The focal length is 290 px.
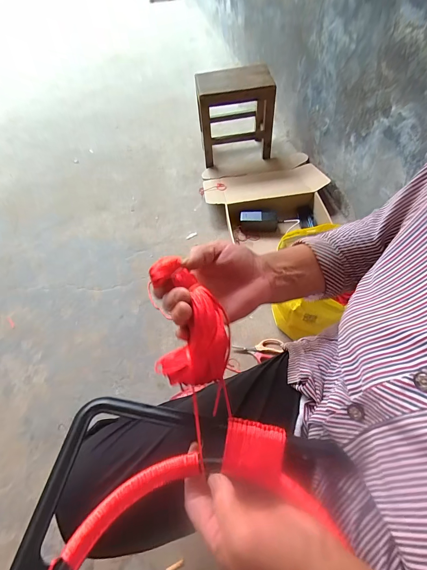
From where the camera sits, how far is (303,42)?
1018 millimetres

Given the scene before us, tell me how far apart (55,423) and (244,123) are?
1250 mm

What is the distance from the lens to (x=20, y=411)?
759mm

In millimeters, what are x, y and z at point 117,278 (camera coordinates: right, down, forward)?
(-312, -22, 953)

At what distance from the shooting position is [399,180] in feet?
2.493

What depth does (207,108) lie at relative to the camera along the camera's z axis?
1.001 meters

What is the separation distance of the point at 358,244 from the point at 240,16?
1.575 meters

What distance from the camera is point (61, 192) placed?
1.244 meters

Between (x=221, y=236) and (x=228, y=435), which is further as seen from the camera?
(x=221, y=236)

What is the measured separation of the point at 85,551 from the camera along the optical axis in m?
0.235

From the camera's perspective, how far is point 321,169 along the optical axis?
3.487ft

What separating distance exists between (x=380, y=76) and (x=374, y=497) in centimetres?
89.1

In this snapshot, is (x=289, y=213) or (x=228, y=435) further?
(x=289, y=213)

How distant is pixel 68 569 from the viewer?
22.7 cm

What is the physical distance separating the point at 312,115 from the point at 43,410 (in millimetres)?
1258

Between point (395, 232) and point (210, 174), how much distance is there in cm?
93.7

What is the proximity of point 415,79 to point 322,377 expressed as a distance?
72.1 cm

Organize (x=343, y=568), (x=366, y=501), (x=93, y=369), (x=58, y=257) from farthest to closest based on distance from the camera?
(x=58, y=257)
(x=93, y=369)
(x=366, y=501)
(x=343, y=568)

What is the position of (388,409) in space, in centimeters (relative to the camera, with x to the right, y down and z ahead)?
(14.1, 10.0, 23.6)

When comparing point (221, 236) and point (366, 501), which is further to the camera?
point (221, 236)

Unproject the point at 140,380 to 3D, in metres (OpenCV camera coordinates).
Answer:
(-0.199, 0.263, 0.806)

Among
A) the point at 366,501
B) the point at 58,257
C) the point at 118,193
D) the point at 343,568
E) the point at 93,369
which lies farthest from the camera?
the point at 118,193

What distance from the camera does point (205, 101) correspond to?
0.981 meters
